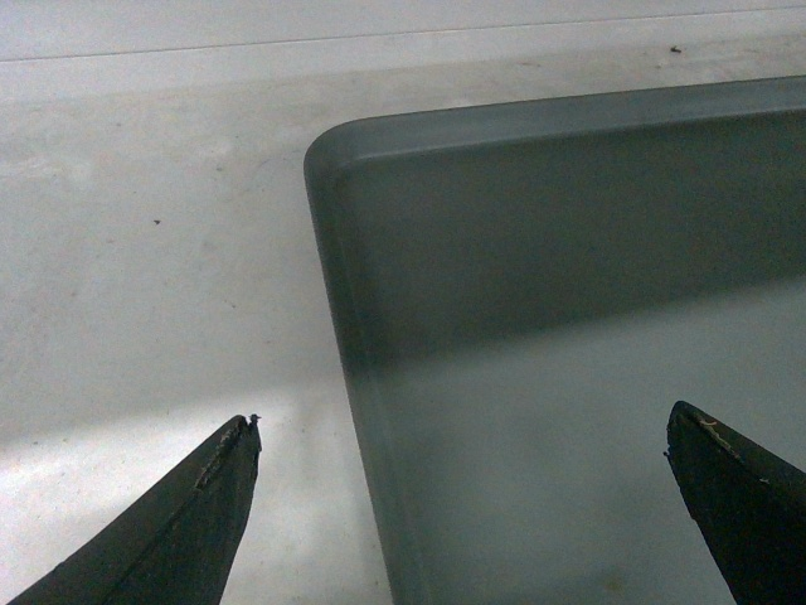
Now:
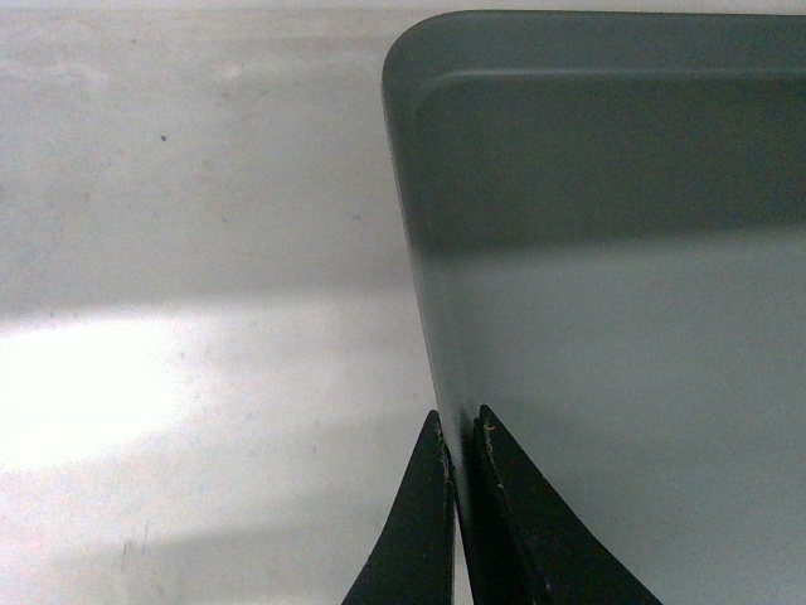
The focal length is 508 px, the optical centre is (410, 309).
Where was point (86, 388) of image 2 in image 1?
hidden
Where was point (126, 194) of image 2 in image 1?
[118, 288]
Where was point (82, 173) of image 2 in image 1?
[67, 269]
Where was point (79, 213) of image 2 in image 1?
[66, 316]
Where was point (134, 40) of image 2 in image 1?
[118, 124]
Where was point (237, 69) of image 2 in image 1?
[231, 142]
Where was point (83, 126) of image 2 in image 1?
[67, 218]
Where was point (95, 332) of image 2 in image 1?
[89, 458]
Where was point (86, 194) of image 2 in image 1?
[72, 293]
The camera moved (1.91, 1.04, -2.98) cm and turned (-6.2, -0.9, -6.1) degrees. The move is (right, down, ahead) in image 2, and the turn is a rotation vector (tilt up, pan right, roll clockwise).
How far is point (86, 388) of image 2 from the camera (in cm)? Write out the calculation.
Same point in image 1: hidden, so can't triangulate
Depth by eye ≈ 18.2 cm
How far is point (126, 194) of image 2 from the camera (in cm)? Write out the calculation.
Same point in image 1: (118, 288)
Lens distortion: small
Corrected for the turn = (118, 288) rotated by (6.2, 0.9, 6.1) degrees = (131, 202)
Disparity in y = 202 - 194 = 8 px, too small to triangulate
Depth by eye ≈ 23.2 cm
